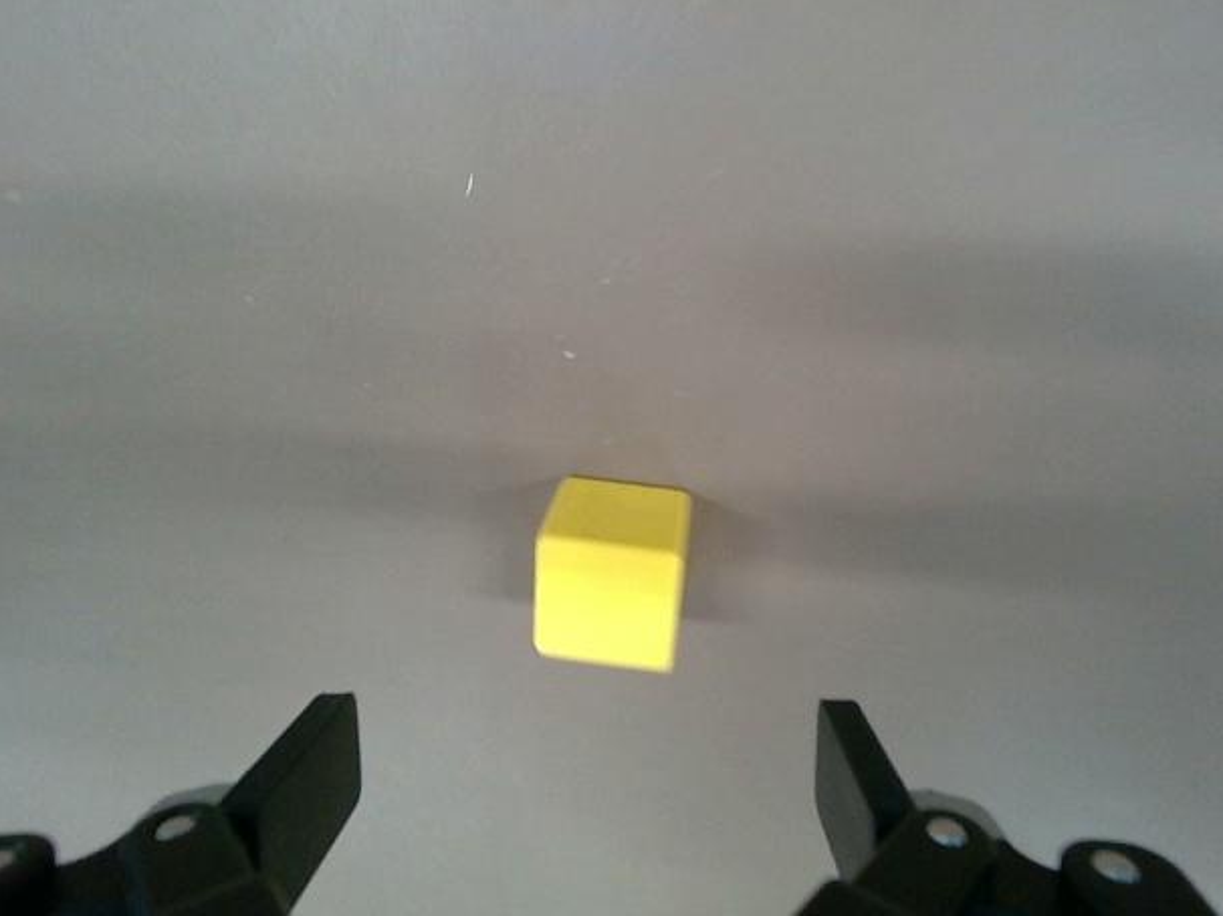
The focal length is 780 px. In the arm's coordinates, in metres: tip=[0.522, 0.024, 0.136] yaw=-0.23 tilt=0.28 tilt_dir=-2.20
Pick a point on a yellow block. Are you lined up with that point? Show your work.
Yellow block: pixel (612, 537)
Where the gripper would land: (655, 453)
Gap right in the picture ≈ -0.010 m
Gap up in the picture ≈ -0.013 m
Picture right, in the arm's axes = (cos(yaw), sin(yaw)) = (cos(-0.23), sin(-0.23)) = (0.974, -0.228)
Picture up, in the arm's axes = (-sin(yaw), cos(yaw)) = (0.228, 0.974)
Move = gap right × picture right + gap up × picture up = -0.010 × (0.974, -0.228) + (-0.013) × (0.228, 0.974) = (-0.013, -0.010) m
Target = tip + move = (0.522, 0.024) + (-0.013, -0.010) = (0.509, 0.014) m
Distance to move = √((-0.013)² + (-0.010)²) = 0.016 m
Lined up (within 0.02 m)? 0.016 < 0.02, so yes
